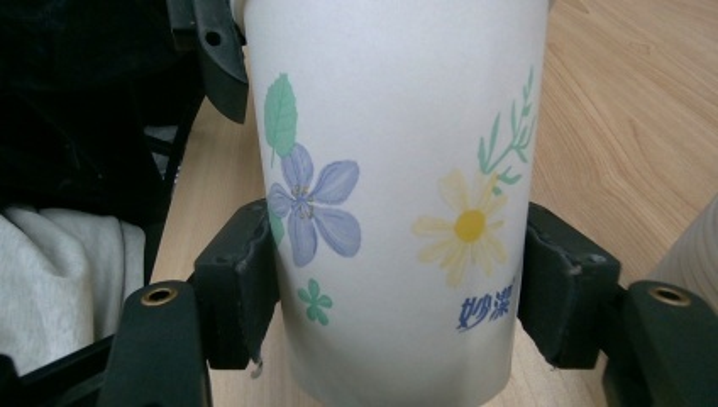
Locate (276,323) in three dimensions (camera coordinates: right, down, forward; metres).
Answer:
(-0.047, 0.070, 0.214)

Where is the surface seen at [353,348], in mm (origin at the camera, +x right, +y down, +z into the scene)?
(-1, 29, 73)

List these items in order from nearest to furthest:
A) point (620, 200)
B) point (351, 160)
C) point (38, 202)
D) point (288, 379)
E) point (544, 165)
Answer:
point (351, 160), point (288, 379), point (620, 200), point (544, 165), point (38, 202)

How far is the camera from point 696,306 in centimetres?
6.0

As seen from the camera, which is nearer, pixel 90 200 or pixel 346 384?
pixel 346 384

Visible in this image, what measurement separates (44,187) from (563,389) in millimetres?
392

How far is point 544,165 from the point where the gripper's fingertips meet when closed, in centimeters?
18.2

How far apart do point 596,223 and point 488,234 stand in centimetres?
18.6

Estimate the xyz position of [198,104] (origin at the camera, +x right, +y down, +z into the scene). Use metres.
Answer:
(-0.169, -0.105, 0.389)

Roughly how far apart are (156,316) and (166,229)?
248mm

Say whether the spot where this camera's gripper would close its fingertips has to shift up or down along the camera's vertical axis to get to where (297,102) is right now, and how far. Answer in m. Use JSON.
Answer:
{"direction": "up", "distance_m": 0.024}

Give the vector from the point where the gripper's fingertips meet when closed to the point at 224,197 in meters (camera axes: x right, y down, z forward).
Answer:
(-0.115, -0.011, 0.179)

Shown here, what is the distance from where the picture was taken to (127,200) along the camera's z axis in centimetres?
35.7

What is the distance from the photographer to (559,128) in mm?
266

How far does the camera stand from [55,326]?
210 millimetres

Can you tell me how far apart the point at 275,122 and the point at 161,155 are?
1.324m

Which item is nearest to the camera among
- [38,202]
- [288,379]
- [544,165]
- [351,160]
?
[351,160]

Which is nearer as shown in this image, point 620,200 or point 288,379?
point 288,379

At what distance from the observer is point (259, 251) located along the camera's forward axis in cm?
7.5

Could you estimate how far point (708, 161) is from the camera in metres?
0.224

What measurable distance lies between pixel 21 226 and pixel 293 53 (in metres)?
0.321

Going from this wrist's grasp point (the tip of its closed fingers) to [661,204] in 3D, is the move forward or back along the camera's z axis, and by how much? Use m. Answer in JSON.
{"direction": "forward", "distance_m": 0.100}

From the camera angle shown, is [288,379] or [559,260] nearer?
[559,260]

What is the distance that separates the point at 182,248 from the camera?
0.873 ft

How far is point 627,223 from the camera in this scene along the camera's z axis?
8.25 inches

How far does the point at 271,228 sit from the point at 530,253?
0.186 ft

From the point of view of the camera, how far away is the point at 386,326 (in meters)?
0.069
